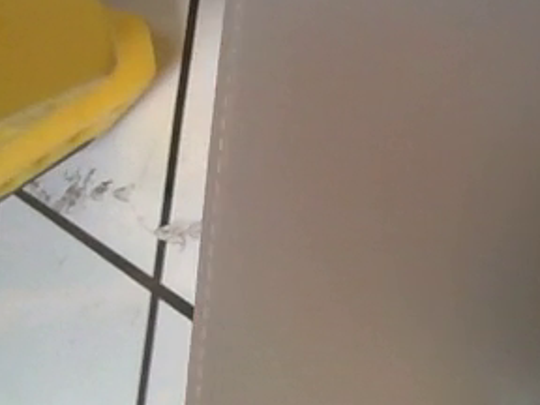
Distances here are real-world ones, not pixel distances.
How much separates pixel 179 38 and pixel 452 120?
10.1cm

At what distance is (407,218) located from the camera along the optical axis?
0.091 m

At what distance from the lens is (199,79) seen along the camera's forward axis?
17.3 centimetres

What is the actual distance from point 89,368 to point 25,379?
1.81 inches

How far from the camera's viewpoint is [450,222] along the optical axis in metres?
0.093

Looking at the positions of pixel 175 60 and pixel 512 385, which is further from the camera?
pixel 175 60

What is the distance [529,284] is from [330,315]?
0.027m

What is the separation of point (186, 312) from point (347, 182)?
0.102 metres

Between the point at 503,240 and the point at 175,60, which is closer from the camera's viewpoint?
the point at 503,240

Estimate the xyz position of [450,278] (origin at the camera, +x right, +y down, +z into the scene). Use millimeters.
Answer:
(23, 10, 94)

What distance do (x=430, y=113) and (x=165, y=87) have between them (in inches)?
4.11

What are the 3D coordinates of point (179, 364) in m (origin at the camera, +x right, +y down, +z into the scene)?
(-0.022, 0.040, 0.187)

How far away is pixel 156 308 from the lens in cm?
19.2

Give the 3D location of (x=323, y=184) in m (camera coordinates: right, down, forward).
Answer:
(0.007, -0.002, 0.089)

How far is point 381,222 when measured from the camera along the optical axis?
0.298ft

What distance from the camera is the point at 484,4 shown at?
0.089m

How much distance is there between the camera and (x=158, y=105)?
7.32 inches

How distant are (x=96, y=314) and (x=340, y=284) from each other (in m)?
0.139

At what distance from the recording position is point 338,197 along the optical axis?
3.53 inches

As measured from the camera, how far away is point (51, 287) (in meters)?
0.236
